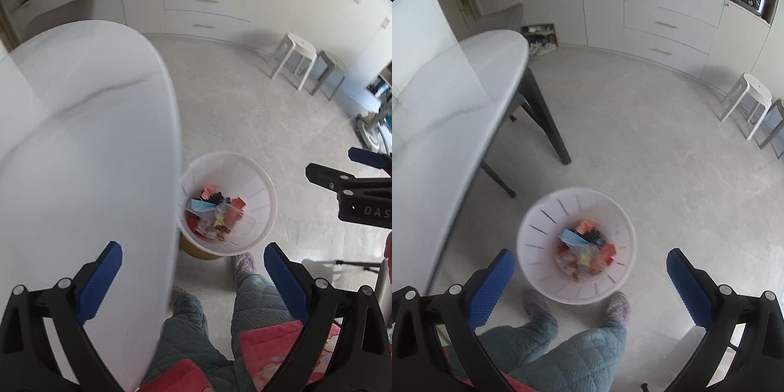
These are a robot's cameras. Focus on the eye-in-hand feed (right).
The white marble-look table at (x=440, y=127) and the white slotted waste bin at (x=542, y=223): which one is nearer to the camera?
white marble-look table

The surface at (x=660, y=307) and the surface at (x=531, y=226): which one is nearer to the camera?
surface at (x=531, y=226)

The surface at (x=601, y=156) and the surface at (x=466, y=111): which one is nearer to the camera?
surface at (x=466, y=111)

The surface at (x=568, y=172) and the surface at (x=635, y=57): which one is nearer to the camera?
surface at (x=568, y=172)

